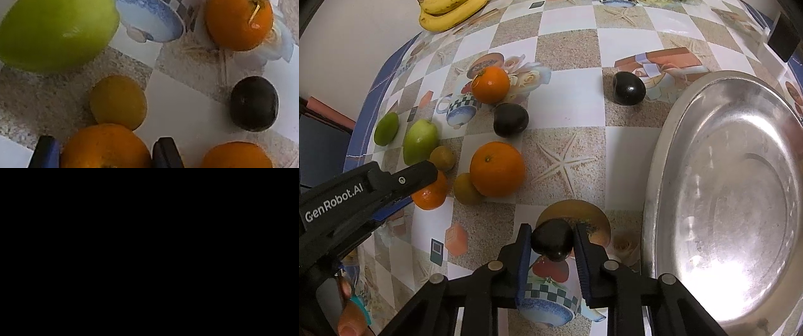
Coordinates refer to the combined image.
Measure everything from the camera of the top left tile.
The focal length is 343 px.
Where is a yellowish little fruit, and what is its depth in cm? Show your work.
Position in the image: (118, 102)
Endpoints: (88, 94), (147, 107)
Size in the image = √((147 - 88)² + (107 - 94)²) = 60 px
Physical size ≈ 2.6 cm
Depth = focal length × physical size / size in the image = 343 × 2.6 / 60 = 14.9 cm
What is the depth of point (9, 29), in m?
0.13
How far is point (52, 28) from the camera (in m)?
0.13
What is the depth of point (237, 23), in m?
0.16
